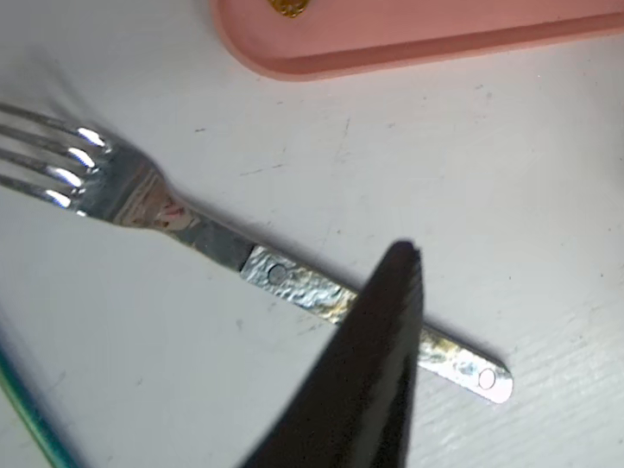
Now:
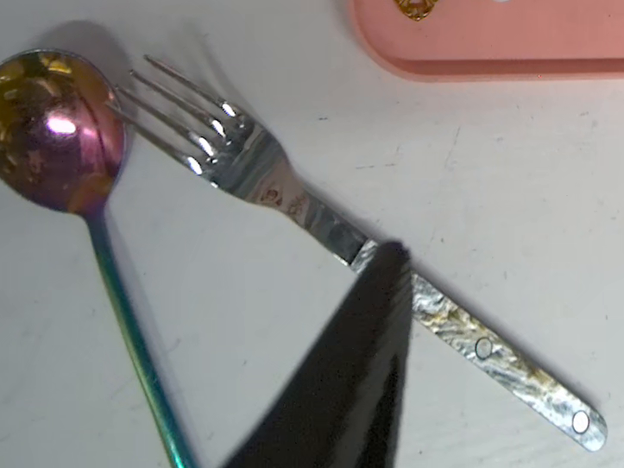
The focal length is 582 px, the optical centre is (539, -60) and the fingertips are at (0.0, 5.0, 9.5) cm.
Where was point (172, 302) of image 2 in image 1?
[48, 338]
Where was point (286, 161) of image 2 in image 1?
[162, 179]
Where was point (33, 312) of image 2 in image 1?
out of view
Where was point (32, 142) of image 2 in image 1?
out of view
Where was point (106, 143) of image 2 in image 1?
out of view
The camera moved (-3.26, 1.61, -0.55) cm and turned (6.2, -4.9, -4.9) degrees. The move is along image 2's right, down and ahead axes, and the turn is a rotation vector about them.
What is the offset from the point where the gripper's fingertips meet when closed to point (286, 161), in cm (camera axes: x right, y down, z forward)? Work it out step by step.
In image 1: (162, 179)
Lens distortion: small
Without the rotation = (162, 179) rotated by (-6.2, 4.9, 4.9) degrees = (192, 210)
Disparity in x = 192 - 286 = -94 px
Pixels from centre = 192 - 539 = -347 px
Depth = (focal length * move right - pixels from centre * move ahead) / disparity = (582 * (-3.26) - (-347) * (-0.55)) / (-94) = (-1897.32 - 190.85) / (-94) = -2088.17 / (-94) = 22.2 cm
Right of the camera ≈ -9.7 cm
Down from the camera ≈ 7.9 cm
Offset = (right, down, depth) - fingertips = (-9.7, 7.9, 22.2) - (0.0, 5.0, 9.5) = (-9.7, 2.9, 12.7) cm
If I closed now, would that point be between the fingertips? no
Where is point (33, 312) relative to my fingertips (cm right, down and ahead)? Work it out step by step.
In image 1: out of view, so can't triangulate
Depth by eye ≈ 19.3 cm
Right of the camera ≈ -16.8 cm
Down from the camera ≈ 11.6 cm
Offset = (right, down, depth) - fingertips = (-16.8, 11.6, 19.3) - (0.0, 5.0, 9.5) = (-16.8, 6.6, 9.8) cm
If I closed now, would that point be between the fingertips? no
